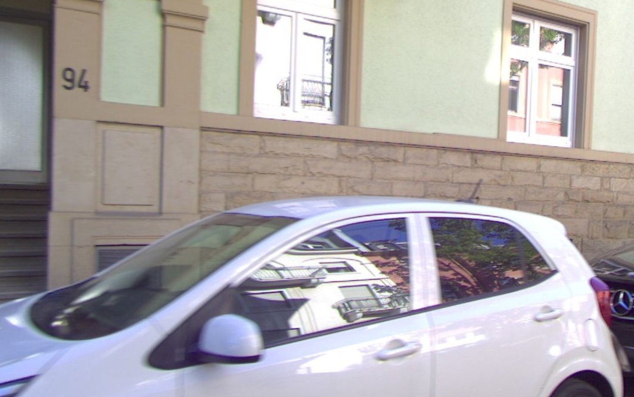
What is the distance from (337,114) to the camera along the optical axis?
7.17m

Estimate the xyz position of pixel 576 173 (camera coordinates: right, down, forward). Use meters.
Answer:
(3.95, -0.37, 8.58)

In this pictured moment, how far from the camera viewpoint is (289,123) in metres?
6.72

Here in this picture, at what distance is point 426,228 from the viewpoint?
2.69 m

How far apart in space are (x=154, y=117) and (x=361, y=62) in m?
2.47

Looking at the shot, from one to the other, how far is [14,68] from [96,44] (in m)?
3.24

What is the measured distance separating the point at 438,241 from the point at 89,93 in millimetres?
4357

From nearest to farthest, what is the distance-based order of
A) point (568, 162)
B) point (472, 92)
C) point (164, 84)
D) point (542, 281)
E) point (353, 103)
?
point (542, 281) < point (164, 84) < point (353, 103) < point (472, 92) < point (568, 162)

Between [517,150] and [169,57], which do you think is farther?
[517,150]

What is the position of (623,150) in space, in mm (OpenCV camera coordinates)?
(4904, -735, 8947)

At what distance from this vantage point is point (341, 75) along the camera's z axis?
278 inches

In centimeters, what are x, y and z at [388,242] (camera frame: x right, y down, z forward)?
(34, 19, 271)

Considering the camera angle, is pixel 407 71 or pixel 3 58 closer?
pixel 407 71

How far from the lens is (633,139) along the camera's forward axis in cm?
914

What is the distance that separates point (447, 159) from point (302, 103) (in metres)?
2.03

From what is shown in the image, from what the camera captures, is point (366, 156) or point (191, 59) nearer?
point (191, 59)

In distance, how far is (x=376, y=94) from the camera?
719cm

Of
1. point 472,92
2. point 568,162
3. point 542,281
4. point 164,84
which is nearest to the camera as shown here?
point 542,281

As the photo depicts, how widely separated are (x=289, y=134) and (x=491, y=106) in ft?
9.77

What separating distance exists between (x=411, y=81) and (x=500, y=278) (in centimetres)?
481

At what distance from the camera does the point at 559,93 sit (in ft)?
29.3

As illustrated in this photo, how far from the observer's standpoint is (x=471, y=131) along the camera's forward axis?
7.74 meters

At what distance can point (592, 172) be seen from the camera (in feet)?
28.7
